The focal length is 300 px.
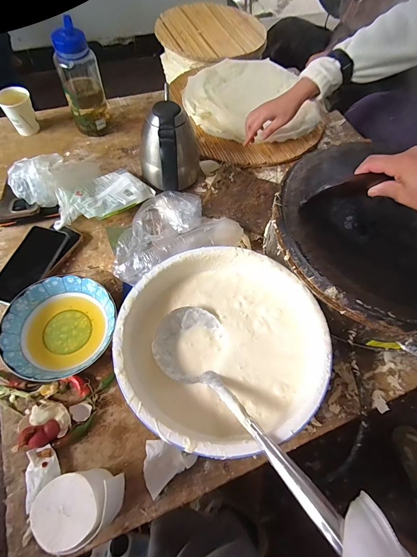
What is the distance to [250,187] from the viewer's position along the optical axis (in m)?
0.670

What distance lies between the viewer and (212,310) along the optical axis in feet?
1.568

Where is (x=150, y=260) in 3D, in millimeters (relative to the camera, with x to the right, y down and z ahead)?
(-97, -30, 500)

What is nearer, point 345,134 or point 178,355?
point 178,355

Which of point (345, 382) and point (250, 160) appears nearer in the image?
point (345, 382)

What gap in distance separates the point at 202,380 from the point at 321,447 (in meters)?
0.643

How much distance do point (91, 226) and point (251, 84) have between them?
58.5 centimetres

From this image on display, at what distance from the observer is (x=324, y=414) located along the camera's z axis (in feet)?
1.513

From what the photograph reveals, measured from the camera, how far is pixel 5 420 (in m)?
0.435

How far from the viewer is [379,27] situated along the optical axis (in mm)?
551

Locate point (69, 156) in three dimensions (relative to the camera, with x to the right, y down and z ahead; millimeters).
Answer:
(-332, -292, 711)

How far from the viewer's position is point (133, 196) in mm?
614

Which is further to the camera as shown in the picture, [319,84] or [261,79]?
[261,79]

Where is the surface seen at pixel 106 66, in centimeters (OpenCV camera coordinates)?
(-61.1, -127.8, 178.5)

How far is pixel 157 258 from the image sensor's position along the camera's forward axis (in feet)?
1.653

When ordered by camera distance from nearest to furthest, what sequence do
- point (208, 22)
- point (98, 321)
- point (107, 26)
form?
point (98, 321) → point (208, 22) → point (107, 26)

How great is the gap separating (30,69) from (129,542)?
2110 millimetres

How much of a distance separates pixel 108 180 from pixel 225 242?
29.7 cm

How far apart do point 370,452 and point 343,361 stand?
1.921ft

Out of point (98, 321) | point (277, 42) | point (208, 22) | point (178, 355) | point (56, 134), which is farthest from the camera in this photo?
point (277, 42)

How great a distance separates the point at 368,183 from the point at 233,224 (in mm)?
248

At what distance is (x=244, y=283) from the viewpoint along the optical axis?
1.655 feet

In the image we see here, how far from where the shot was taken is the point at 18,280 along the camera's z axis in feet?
1.743
